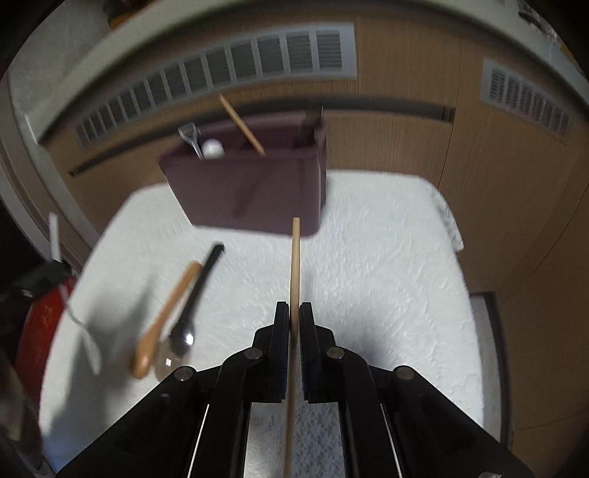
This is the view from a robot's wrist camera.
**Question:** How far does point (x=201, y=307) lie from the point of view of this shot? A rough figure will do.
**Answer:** About 21 centimeters.

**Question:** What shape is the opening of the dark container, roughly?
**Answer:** Rectangular

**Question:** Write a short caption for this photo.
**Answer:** A robot gripper holds a thin stick over a white surface with kitchen utensils and a dark bin.

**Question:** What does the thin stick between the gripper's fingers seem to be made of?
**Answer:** It seems to be made of wood.

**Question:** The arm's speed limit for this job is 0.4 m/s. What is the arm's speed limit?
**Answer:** The speed limit is 0.4 m/s.

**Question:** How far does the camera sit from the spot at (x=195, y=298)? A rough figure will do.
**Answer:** About 21 centimeters.

